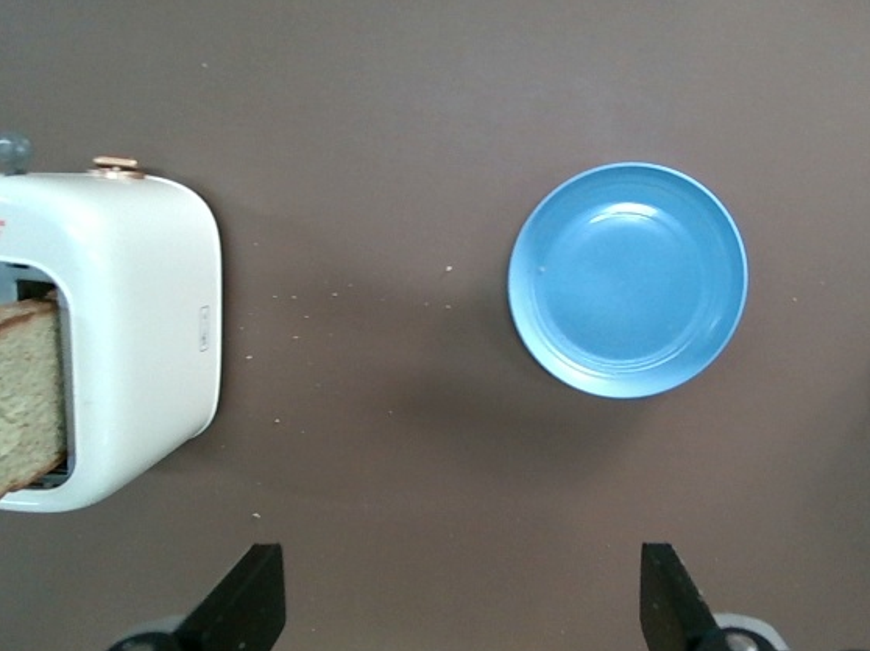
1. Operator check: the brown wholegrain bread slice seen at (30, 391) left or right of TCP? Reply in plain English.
Compared with the jaws, the brown wholegrain bread slice seen at (30, 391) is off to the left.
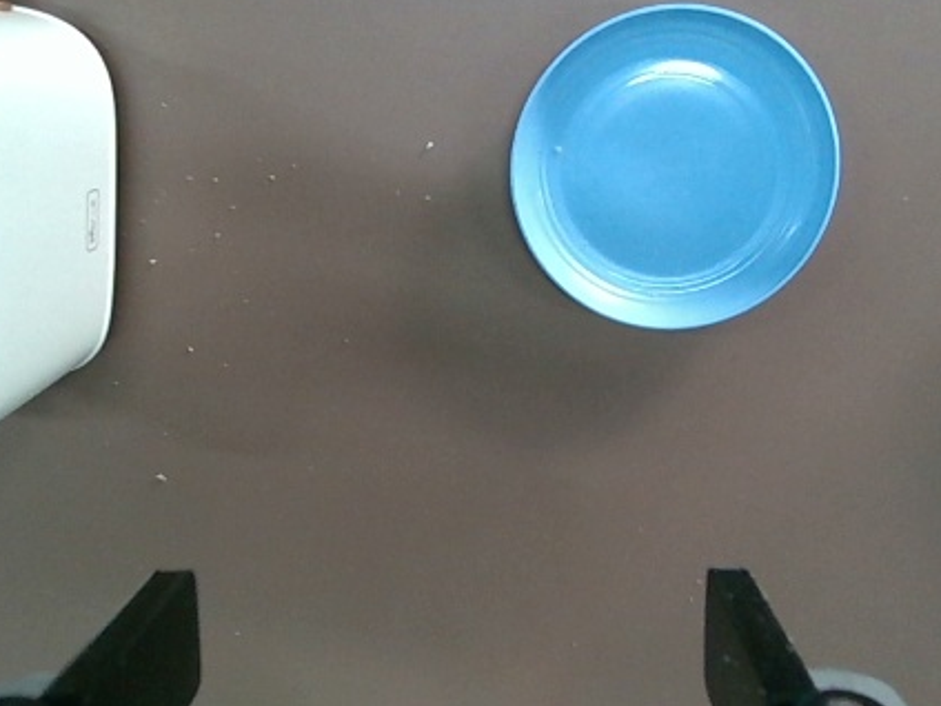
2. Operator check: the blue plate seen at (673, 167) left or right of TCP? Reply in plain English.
Compared with the jaws, the blue plate seen at (673, 167) is off to the right.
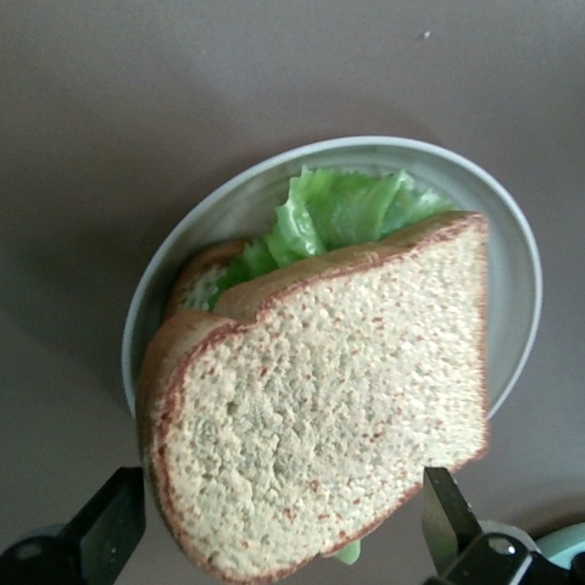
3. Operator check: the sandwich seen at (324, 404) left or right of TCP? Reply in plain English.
Compared with the jaws, the sandwich seen at (324, 404) is off to the right.
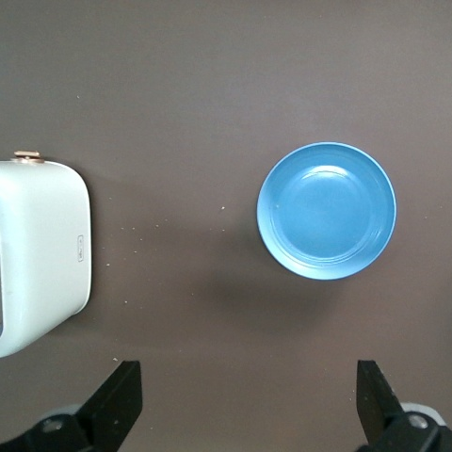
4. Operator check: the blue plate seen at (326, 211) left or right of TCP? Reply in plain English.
Compared with the jaws, the blue plate seen at (326, 211) is off to the right.
